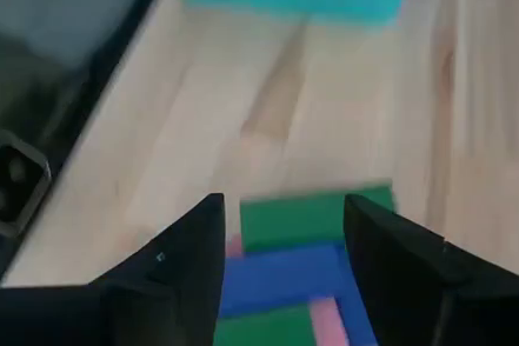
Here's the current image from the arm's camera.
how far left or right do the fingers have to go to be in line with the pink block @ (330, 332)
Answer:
Right: 20 millimetres.
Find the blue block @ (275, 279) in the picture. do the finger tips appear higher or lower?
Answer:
Higher.
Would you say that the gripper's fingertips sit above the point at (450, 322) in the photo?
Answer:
Yes.
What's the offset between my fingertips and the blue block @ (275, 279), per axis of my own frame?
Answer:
Left: 4 millimetres, down: 59 millimetres, forward: 40 millimetres.
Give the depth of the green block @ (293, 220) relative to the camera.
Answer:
180 millimetres.
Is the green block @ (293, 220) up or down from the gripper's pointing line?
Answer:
Down.
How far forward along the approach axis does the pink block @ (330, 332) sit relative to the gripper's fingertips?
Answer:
31 millimetres.
